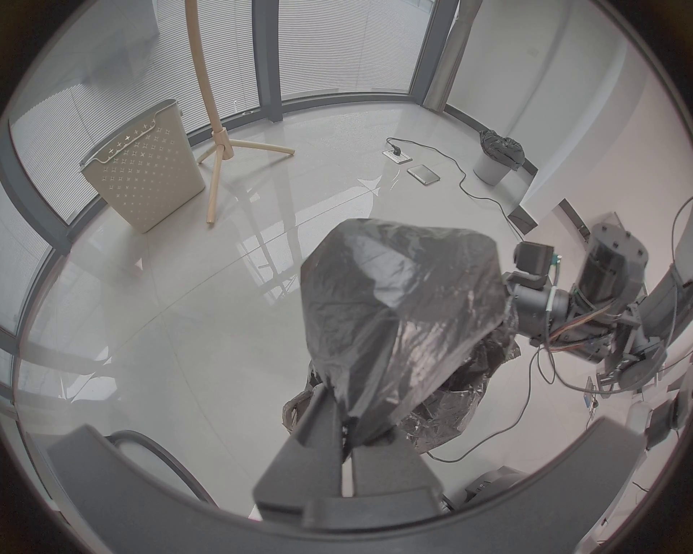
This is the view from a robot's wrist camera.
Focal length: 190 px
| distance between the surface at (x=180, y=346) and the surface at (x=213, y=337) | 4.1 inches |
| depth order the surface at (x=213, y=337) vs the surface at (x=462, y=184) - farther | The surface at (x=462, y=184) |
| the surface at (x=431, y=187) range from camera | 28.7 inches |
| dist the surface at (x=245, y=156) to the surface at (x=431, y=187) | 33.2 inches |
